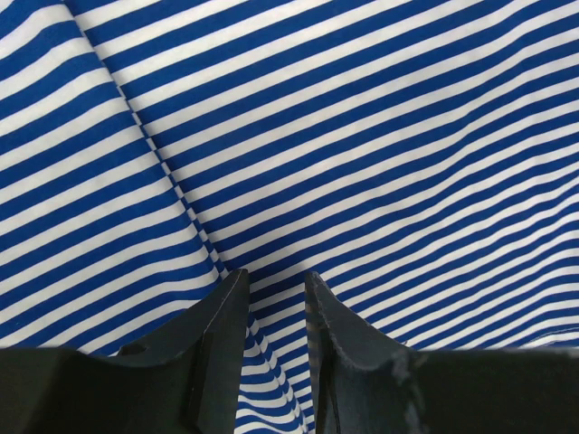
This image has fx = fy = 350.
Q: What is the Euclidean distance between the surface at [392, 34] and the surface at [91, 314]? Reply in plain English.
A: distance from the surface at [392, 34] to the surface at [91, 314] is roughly 167 mm
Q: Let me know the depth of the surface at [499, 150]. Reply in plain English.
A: The surface at [499, 150] has a depth from the camera of 159 mm.
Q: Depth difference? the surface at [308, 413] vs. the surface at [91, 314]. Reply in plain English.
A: Taking the surface at [91, 314] as the reference, the surface at [308, 413] is farther away by 42 mm.
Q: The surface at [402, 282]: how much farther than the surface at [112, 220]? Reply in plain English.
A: The distance from the camera to the surface at [402, 282] minus the distance to the surface at [112, 220] comes out to 38 mm.
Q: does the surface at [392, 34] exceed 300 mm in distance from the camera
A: no
